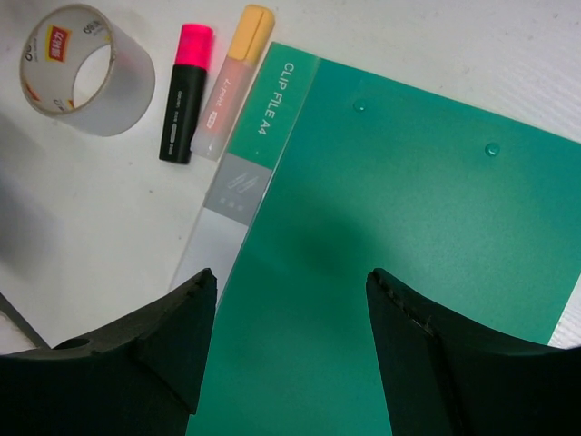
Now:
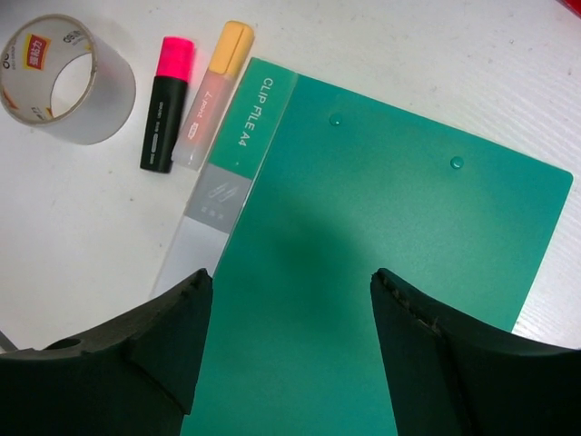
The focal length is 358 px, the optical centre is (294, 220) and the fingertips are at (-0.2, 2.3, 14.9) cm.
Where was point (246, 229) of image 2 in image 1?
[265, 222]
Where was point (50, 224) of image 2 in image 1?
[72, 216]
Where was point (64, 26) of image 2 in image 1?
[84, 16]
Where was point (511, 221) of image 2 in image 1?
[553, 212]
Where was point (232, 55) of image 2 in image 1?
[251, 41]
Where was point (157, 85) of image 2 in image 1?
[176, 74]
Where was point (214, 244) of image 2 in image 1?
[233, 237]
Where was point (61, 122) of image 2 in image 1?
[80, 112]
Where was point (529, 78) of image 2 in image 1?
[575, 55]
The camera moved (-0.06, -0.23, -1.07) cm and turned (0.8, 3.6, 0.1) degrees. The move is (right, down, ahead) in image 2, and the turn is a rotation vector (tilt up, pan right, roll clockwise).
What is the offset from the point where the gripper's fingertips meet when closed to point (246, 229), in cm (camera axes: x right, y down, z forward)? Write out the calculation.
Match in image 1: (265, 222)
Lens distortion: small
Corrected for the turn = (265, 222) rotated by (-0.8, -3.6, -0.1) degrees = (242, 227)
Shift in x = 242 - 246 = -4 px, too small to triangulate
Estimated depth ≈ 25.3 cm
Right of the camera = (x - centre x) × depth / focal length = (246 - 294) × 25.3 / 358 = -3.4 cm
Down from the camera = (y - centre y) × depth / focal length = (229 - 220) × 25.3 / 358 = 0.6 cm
Offset = (right, down, depth) - fingertips = (-3.4, 0.6, 25.3) - (-0.2, 2.3, 14.9) = (-3.2, -1.7, 10.4) cm
Between the fingers? no
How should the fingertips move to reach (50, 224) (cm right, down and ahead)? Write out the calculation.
Match in image 1: (72, 216)
Lens distortion: small
Corrected for the turn = (72, 216) rotated by (-0.8, -3.6, -0.1) degrees = (40, 221)
Shift in x = 40 - 50 = -10 px
Pixels from centre = 40 - 294 = -254 px
Depth = (focal length × move right - pixels from centre × move ahead) / shift = (358 × (-0.06) - (-254) × (-1.07)) / (-10) = (-21.48 - 271.78) / (-10) = -293.26 / (-10) = 29.3 cm
Right of the camera ≈ -20.2 cm
Down from the camera ≈ 0.3 cm
Offset = (right, down, depth) - fingertips = (-20.2, 0.3, 29.3) - (-0.2, 2.3, 14.9) = (-20.0, -2.0, 14.4) cm
Between the fingers? no
